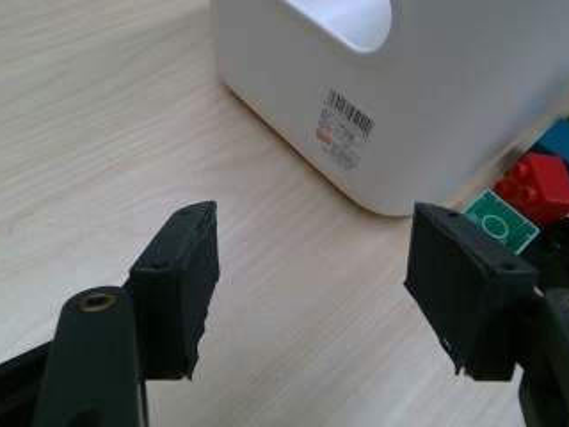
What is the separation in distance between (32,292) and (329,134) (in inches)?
5.90

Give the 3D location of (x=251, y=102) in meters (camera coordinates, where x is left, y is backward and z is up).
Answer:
(0.019, -0.220, 0.063)

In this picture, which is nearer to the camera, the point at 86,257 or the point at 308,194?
the point at 86,257

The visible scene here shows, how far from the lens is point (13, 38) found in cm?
25.3

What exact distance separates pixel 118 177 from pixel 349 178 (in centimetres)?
12.1

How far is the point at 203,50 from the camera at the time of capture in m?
0.268

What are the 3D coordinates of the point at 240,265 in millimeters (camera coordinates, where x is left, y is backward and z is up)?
(21, -185, -25)

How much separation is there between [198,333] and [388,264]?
0.427ft

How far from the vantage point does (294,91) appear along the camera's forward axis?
7.24 inches

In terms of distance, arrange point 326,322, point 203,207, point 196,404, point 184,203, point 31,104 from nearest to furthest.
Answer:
point 203,207, point 196,404, point 326,322, point 184,203, point 31,104

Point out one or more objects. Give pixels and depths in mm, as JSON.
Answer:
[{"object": "tabletop", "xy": [40, 116], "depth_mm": 220}]

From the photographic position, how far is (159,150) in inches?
8.52

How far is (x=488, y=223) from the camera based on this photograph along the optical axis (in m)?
0.194

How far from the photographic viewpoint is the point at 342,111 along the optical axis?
165mm

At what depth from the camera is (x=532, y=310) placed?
7.1 cm

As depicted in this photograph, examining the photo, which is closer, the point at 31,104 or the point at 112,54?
the point at 31,104

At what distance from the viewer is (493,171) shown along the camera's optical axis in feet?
0.778

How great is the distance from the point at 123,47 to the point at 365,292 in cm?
22.5
